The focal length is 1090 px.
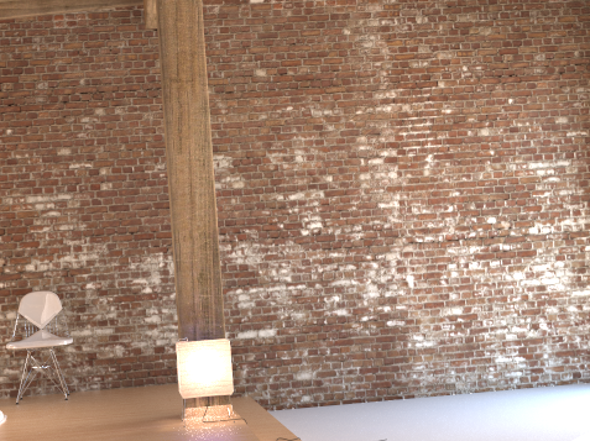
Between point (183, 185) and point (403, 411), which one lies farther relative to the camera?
point (403, 411)

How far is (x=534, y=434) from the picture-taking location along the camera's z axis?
7306 millimetres

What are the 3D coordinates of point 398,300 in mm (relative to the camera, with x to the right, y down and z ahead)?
(932, 720, 9836)

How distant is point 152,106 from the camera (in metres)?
9.60

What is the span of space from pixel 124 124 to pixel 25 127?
2.83ft

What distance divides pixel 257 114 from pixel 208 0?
111cm

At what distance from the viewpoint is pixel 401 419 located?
27.8ft

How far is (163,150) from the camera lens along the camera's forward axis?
9598mm

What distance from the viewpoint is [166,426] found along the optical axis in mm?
6599

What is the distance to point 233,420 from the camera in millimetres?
6675

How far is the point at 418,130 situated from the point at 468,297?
1.57 meters

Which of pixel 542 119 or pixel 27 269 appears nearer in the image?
pixel 27 269

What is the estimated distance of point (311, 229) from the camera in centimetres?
976

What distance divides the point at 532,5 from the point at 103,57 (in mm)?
3962

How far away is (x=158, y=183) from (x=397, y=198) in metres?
2.15

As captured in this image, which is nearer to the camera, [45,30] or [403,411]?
[403,411]

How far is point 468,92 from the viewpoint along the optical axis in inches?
396

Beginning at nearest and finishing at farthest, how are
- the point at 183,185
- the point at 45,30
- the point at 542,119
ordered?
the point at 183,185 → the point at 45,30 → the point at 542,119

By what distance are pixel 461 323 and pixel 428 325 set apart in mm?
307

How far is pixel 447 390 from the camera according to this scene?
32.3 feet

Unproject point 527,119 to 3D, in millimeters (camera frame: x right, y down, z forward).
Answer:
(2120, -928, 10130)

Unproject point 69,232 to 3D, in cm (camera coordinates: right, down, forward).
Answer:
(-196, 11, 942)

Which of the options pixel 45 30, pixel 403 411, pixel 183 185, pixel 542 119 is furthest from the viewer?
pixel 542 119
